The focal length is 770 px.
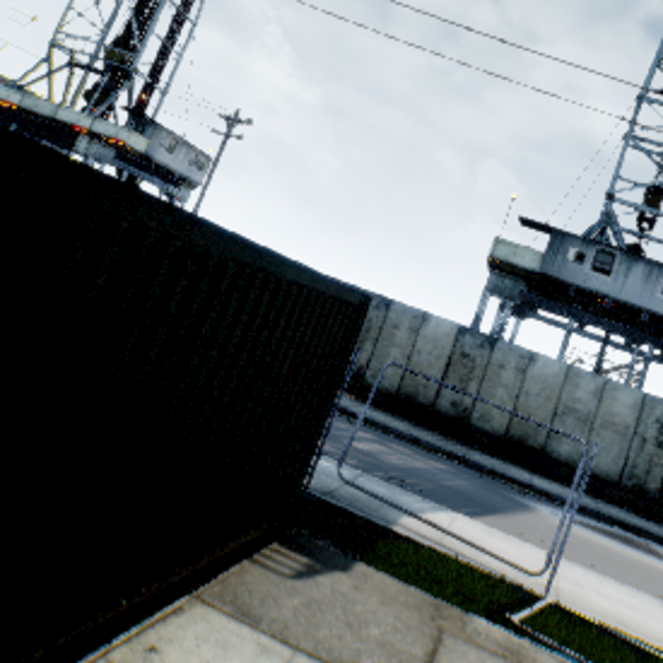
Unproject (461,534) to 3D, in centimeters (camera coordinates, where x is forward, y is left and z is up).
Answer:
(1325, -217, -316)

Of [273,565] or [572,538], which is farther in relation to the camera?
[572,538]

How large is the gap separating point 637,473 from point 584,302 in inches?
317

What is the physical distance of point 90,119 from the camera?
39368 mm

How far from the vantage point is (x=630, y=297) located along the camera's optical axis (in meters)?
27.3

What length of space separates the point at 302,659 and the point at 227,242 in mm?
3639

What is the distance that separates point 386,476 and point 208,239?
40.1 feet

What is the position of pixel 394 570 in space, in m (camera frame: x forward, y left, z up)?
(10.39, -0.84, -2.87)

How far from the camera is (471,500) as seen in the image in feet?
57.4

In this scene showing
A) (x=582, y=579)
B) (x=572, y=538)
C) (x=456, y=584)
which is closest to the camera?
(x=456, y=584)

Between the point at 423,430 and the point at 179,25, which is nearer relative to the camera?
the point at 423,430

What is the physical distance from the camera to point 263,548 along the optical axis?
9.31 metres

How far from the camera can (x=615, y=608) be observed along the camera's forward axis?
12.1m

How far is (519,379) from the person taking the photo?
81.2 feet

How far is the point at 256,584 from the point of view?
27.0ft

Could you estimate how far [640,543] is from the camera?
65.1 feet

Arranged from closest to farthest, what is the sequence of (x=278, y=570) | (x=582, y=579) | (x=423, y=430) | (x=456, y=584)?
(x=278, y=570)
(x=456, y=584)
(x=582, y=579)
(x=423, y=430)

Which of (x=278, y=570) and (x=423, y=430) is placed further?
(x=423, y=430)

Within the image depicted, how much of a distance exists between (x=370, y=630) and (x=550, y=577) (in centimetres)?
441

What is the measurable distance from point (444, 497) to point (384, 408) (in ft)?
30.0

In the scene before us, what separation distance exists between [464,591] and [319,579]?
234 centimetres

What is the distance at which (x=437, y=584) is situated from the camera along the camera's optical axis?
404 inches

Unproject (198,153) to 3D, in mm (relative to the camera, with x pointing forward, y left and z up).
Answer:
(45460, 7764, 10710)
